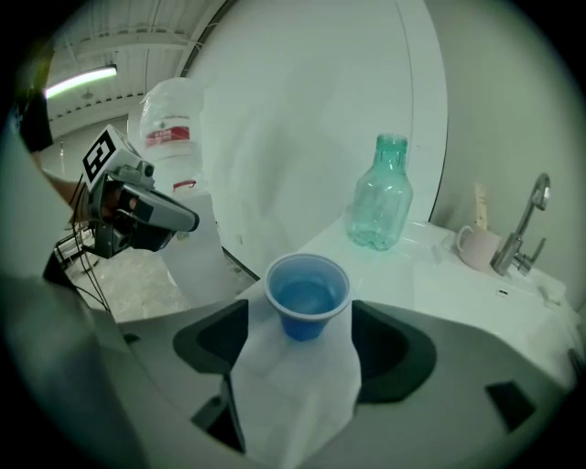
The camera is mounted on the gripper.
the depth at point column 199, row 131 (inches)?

Estimated at 17.9 inches.

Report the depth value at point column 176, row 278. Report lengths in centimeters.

Looks like 50.6 centimeters.

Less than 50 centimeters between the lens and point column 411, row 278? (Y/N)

Y.

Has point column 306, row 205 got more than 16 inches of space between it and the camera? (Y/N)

Y.

